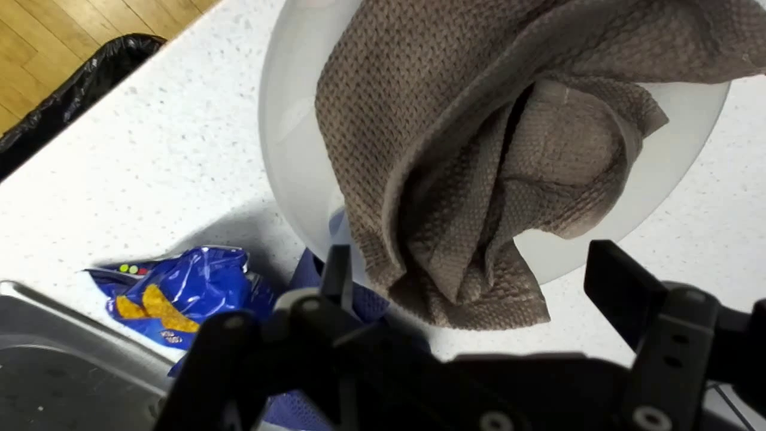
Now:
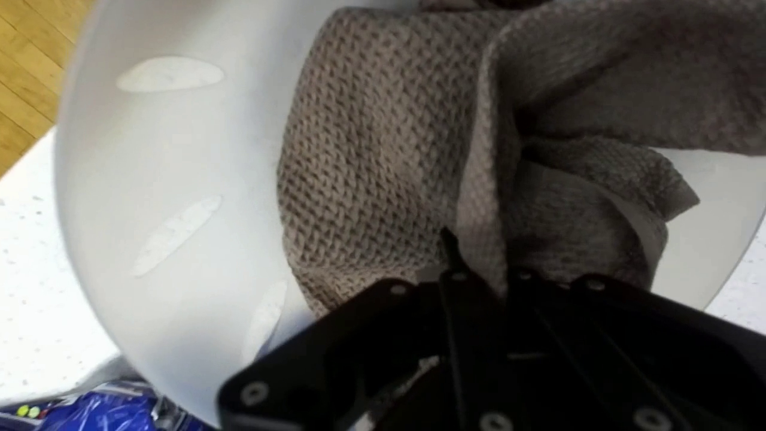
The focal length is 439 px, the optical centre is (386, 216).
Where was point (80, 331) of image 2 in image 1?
[176, 206]
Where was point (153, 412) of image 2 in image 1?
[244, 265]
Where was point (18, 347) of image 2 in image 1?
[126, 215]
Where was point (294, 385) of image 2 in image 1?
on the gripper
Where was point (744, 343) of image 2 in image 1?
on the gripper
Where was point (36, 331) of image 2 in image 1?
[142, 203]
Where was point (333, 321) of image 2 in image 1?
on the gripper
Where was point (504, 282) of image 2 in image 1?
on the gripper
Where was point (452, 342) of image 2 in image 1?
on the gripper
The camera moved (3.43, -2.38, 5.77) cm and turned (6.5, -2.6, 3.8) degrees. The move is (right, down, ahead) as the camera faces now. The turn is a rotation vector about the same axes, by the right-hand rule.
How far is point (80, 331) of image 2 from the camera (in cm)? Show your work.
Same point in image 1: (176, 206)
Lens distortion: small
Corrected for the turn = (176, 206) rotated by (-6.5, 2.6, -3.8) degrees = (200, 269)
Shift in x = 200 - 80 = 120 px
Pixels from centre = 200 - 386 = -186 px
Depth = (focal length * move right - pixels from centre * move ahead) / shift = (439 * 3.43 - (-186) * 5.77) / 120 = (1505.77 - (-1073.22)) / 120 = 2578.99 / 120 = 21.5 cm
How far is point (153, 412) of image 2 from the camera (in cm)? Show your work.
Same point in image 1: (244, 265)
Lens distortion: small
Corrected for the turn = (244, 265) rotated by (-6.5, 2.6, -3.8) degrees = (268, 324)
Shift in x = 268 - 153 = 115 px
Pixels from centre = 268 - 386 = -118 px
Depth = (focal length * move right - pixels from centre * move ahead) / shift = (439 * 3.43 - (-118) * 5.77) / 115 = (1505.77 - (-680.86)) / 115 = 2186.63 / 115 = 19.0 cm
